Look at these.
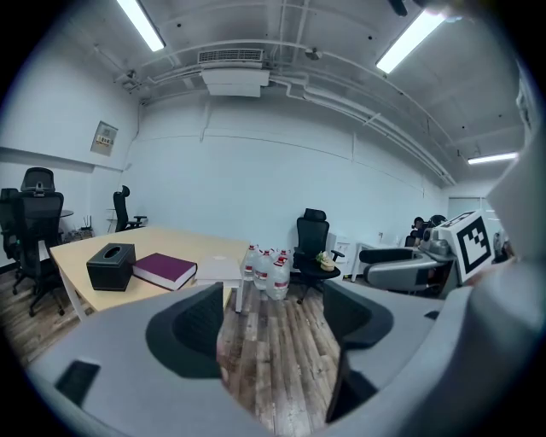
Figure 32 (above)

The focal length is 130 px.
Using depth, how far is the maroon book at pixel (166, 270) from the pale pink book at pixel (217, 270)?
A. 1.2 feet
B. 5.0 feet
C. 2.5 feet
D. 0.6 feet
D
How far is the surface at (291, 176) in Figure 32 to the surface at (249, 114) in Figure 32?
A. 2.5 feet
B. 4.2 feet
B
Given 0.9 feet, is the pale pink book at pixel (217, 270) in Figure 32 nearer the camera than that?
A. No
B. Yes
A
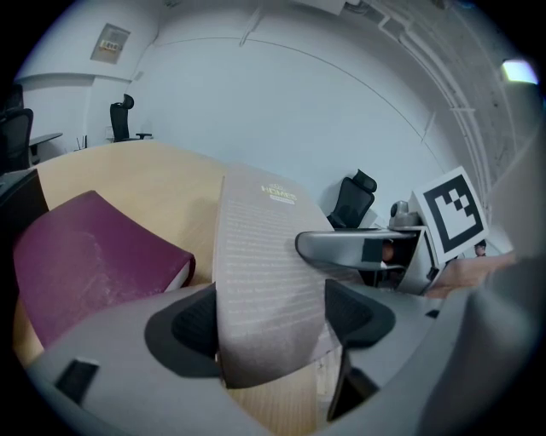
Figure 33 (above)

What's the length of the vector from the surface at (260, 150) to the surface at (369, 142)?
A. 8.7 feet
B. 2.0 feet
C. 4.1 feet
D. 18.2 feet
C
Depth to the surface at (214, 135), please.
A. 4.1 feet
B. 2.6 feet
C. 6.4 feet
A
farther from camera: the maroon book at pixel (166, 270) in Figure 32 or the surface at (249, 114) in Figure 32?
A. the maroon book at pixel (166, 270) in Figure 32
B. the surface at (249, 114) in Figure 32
B
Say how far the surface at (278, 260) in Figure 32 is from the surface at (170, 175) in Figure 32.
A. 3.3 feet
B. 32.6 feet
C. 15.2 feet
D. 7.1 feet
D
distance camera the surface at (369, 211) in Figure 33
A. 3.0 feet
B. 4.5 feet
B
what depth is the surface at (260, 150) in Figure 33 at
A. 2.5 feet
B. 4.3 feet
B
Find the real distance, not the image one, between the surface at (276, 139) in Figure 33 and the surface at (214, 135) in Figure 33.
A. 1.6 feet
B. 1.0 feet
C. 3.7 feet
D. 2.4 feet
D
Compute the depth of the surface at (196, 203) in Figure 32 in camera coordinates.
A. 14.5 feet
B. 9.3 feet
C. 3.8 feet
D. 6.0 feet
D
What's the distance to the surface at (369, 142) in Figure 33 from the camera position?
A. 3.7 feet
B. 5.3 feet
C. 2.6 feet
A
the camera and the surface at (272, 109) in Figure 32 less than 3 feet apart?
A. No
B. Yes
A
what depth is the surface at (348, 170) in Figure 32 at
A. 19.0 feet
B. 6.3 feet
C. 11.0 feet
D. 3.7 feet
B
